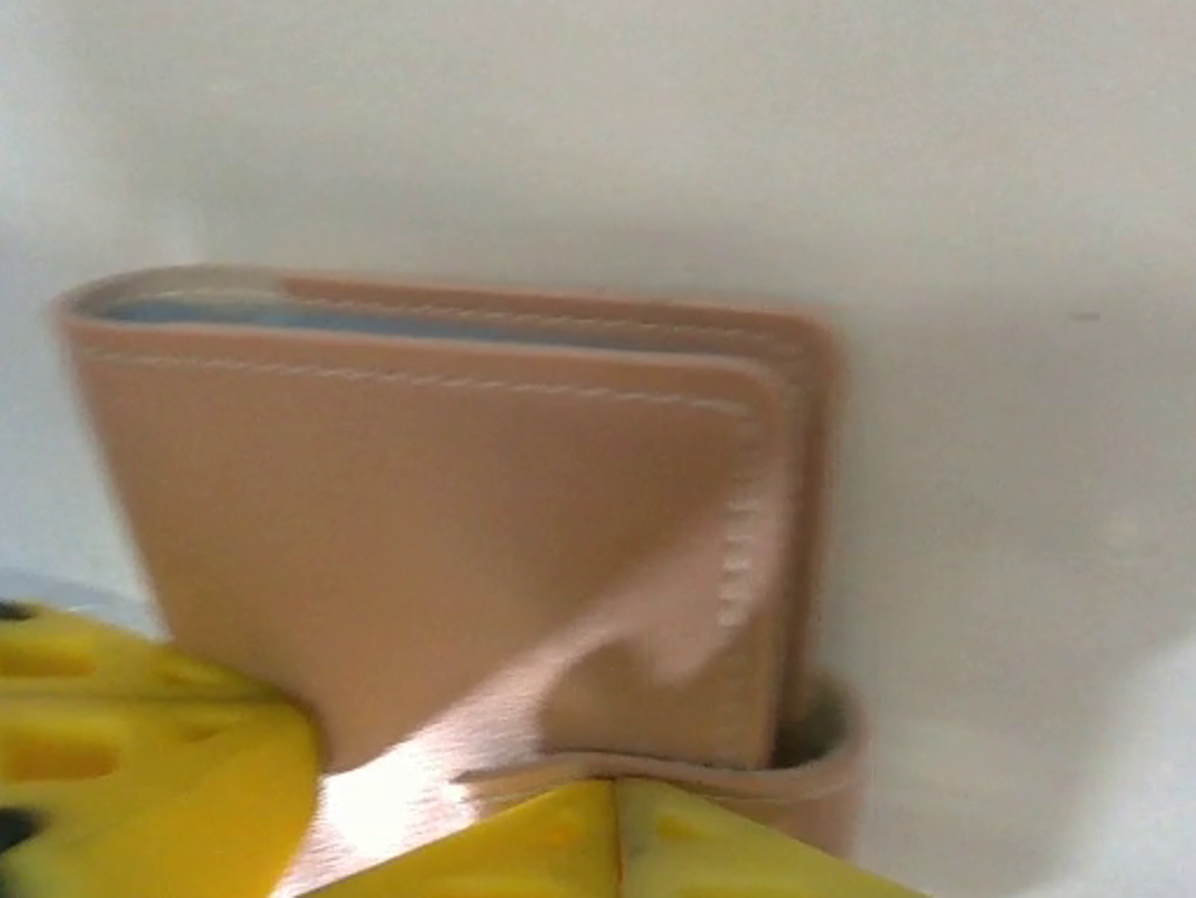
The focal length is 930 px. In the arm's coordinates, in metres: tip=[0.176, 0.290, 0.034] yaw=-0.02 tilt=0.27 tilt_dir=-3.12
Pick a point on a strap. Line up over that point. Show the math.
Strap: at (682, 762)
Spot straight below the gripper: (663, 703)
Offset right in the image ≈ 0.006 m
Offset up in the image ≈ 0.006 m, after correcting for the viewing angle (in raw pixels, the point is below the landing spot)
Image right, in the arm's axes = (cos(yaw), sin(yaw)) = (cos(-0.02), sin(-0.02)) = (1.000, -0.020)
Image up, in the arm's axes = (-sin(yaw), cos(yaw)) = (0.020, 1.000)
Move = offset right × image right + offset up × image up = 0.006 × (1.000, -0.020) + 0.006 × (0.020, 1.000) = (0.006, 0.006) m
Target = tip + move = (0.176, 0.290) + (0.006, 0.006) = (0.182, 0.296) m
Length of the move = √(0.006² + 0.006²) = 0.008 m
Lined up to begin with (within 0.02 m)? 0.008 < 0.02, so yes
